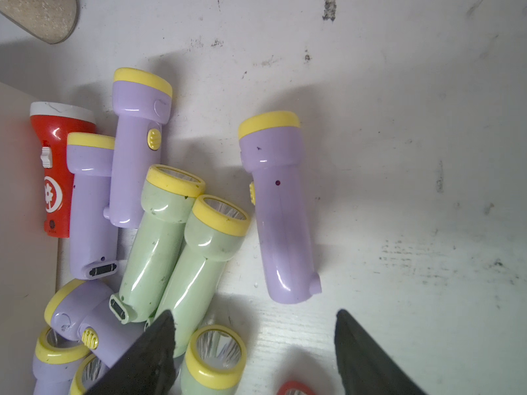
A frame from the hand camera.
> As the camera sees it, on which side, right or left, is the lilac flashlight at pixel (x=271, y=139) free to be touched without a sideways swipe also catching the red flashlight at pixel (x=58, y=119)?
right
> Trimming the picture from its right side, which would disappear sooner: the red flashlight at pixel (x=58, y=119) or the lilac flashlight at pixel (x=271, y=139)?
the lilac flashlight
